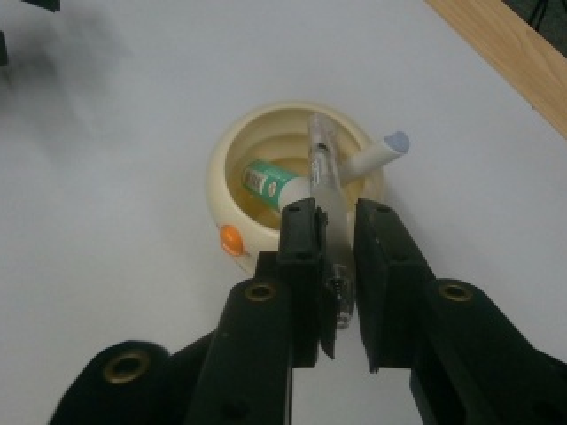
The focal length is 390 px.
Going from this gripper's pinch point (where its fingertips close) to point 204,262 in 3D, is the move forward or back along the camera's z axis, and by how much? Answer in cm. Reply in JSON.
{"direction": "forward", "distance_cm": 18.1}

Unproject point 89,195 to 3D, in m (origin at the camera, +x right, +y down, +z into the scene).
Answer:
(-0.156, -0.014, 0.315)

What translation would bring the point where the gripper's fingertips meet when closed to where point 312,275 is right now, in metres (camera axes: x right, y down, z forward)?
(-0.007, 0.006, -0.034)

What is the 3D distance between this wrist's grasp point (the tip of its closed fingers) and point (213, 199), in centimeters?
11.1

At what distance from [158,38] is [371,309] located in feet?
1.238

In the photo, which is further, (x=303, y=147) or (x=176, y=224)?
(x=176, y=224)

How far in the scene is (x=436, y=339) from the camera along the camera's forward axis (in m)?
0.063

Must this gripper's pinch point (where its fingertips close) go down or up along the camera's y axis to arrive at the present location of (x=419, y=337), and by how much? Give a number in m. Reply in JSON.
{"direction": "down", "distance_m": 0.018}

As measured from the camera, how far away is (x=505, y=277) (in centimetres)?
28.6

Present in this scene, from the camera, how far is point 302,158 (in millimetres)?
274

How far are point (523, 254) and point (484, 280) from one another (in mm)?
41

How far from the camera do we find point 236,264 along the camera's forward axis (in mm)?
292

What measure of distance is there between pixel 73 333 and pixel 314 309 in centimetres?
25.7

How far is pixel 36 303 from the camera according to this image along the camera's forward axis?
283 mm

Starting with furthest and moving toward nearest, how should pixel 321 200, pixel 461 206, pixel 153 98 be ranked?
pixel 153 98 → pixel 461 206 → pixel 321 200

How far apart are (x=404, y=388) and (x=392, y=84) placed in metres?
0.259

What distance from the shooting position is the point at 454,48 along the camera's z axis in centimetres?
37.1

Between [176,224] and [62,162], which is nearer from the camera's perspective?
[176,224]

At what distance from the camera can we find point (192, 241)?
30.0 cm

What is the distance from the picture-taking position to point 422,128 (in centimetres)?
33.7

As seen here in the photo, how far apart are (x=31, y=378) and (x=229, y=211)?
0.626 ft

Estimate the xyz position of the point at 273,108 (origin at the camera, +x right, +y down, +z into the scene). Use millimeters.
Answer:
(-6, -61, 226)

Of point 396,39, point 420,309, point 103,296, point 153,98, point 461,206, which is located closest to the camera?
point 420,309

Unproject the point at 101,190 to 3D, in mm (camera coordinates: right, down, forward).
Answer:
(-147, -18, 316)

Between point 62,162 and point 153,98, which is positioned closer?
point 62,162

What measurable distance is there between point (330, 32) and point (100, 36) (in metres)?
0.225

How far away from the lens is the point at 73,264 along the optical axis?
0.962 ft
